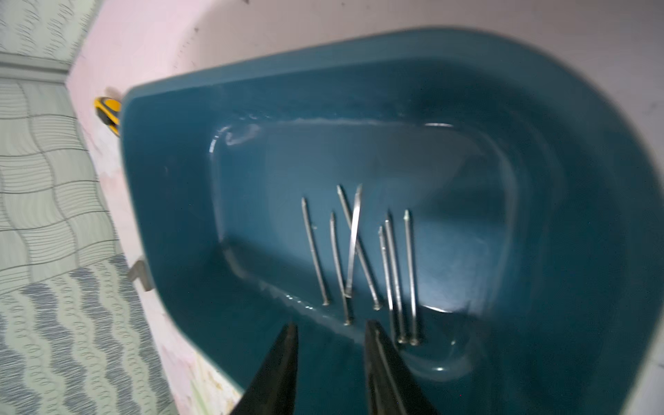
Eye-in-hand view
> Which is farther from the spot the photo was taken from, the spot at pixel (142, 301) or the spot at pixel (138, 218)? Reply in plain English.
The spot at pixel (142, 301), it's more distant.
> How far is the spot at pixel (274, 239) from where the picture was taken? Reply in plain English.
The camera is 0.187 meters from the spot at pixel (274, 239).
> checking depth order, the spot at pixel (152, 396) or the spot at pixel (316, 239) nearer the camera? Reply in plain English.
Should be the spot at pixel (316, 239).
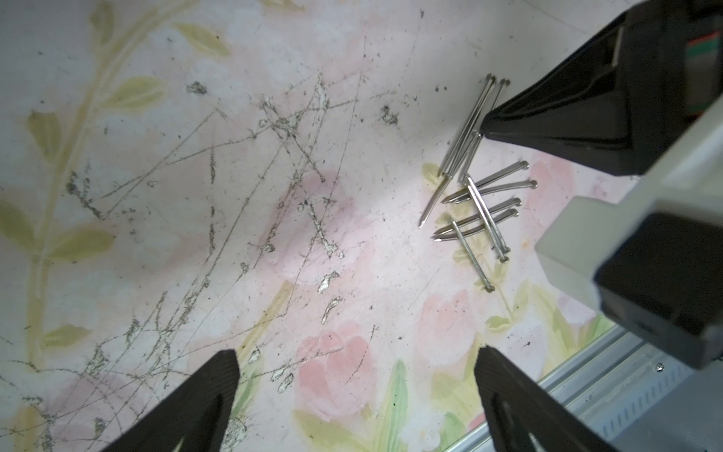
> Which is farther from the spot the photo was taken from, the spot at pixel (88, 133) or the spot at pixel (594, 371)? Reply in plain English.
The spot at pixel (594, 371), it's more distant.
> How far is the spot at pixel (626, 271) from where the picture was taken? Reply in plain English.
The camera is 0.073 meters from the spot at pixel (626, 271).
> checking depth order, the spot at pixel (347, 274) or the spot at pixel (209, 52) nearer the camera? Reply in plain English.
Should be the spot at pixel (209, 52).
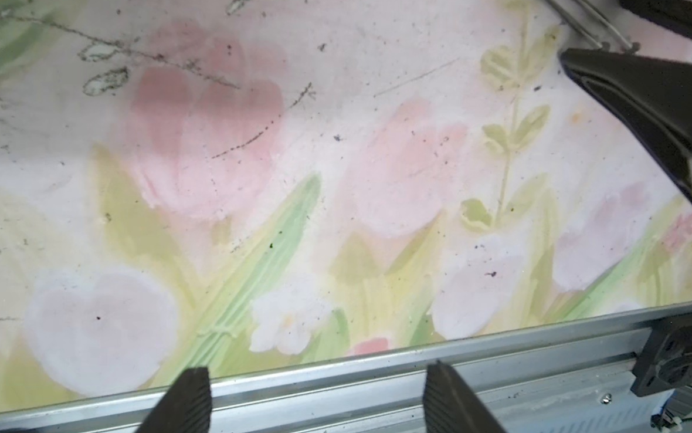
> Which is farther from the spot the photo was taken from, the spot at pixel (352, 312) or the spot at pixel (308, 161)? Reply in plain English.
The spot at pixel (352, 312), it's more distant.
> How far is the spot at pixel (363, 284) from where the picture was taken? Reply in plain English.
The camera is 0.209 meters from the spot at pixel (363, 284).
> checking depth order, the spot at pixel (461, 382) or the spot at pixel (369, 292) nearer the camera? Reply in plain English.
Should be the spot at pixel (461, 382).
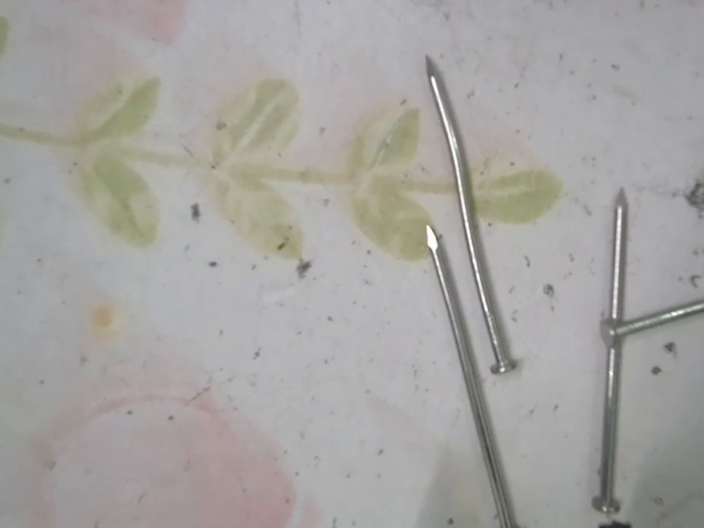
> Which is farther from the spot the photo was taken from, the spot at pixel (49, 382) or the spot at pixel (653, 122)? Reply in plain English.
The spot at pixel (49, 382), it's more distant.
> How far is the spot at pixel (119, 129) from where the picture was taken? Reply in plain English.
The camera is 0.141 meters from the spot at pixel (119, 129).
